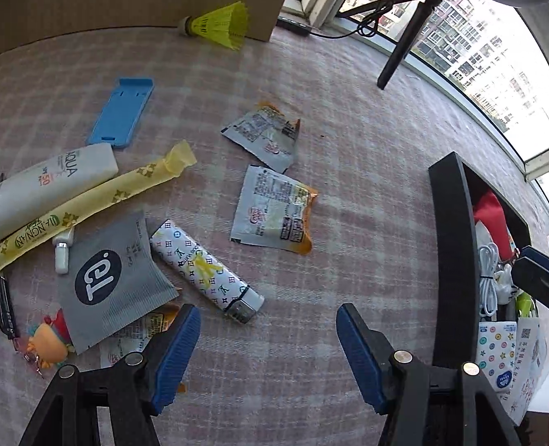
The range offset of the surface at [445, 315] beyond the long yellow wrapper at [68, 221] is 7.7cm.
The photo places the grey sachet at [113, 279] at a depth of 11.6cm.
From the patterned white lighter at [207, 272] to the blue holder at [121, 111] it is 15.3cm.
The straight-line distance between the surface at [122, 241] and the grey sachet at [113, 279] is 2.6cm.
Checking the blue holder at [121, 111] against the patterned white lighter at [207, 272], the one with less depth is the patterned white lighter.
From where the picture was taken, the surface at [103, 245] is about 13.2cm away.
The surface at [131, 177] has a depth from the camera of 14.1cm.
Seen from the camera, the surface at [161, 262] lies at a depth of 14.7cm.
